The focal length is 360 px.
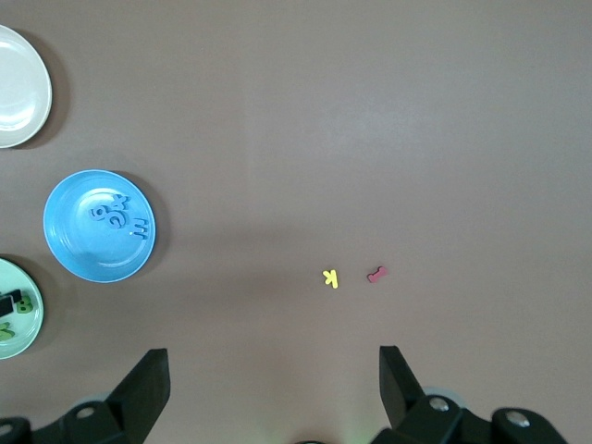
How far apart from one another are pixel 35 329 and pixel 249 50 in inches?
24.98

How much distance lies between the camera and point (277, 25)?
1.900 feet

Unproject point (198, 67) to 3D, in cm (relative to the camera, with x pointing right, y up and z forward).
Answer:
(-16.6, 26.1, 59.4)

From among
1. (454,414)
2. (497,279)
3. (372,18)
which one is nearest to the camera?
(454,414)

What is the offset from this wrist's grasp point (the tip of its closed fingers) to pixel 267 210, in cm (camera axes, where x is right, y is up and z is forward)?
(-4.2, 8.3, 46.2)

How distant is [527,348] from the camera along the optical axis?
2.123ft

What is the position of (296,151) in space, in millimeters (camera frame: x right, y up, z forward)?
(-3, 123, 609)

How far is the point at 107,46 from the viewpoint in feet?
1.949

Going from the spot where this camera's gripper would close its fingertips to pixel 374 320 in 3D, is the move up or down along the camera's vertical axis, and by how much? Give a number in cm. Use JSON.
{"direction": "down", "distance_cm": 11.6}

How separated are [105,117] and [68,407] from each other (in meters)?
0.564

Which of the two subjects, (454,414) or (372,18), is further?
(372,18)

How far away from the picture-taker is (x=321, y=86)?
1.942 ft

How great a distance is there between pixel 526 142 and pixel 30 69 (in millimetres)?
839

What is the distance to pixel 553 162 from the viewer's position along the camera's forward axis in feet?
1.956

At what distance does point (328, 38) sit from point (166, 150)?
329 mm

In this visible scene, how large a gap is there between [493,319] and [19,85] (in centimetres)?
91.8

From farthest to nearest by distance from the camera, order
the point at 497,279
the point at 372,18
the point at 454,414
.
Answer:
1. the point at 497,279
2. the point at 372,18
3. the point at 454,414

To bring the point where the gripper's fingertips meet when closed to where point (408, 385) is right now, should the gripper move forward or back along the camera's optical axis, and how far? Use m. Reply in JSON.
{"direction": "back", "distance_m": 0.048}

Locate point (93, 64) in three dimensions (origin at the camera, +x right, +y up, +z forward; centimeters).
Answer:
(-34.5, 26.9, 59.9)

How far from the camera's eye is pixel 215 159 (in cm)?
61.6

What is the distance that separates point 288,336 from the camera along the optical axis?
660 millimetres

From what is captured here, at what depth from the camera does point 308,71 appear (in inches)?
23.18

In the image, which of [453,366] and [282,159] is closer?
[282,159]

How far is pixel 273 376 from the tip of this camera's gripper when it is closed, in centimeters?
55.9

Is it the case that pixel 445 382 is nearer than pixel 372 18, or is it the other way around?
pixel 372 18

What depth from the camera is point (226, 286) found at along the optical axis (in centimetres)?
64.9

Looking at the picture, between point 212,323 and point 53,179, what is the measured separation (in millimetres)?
383
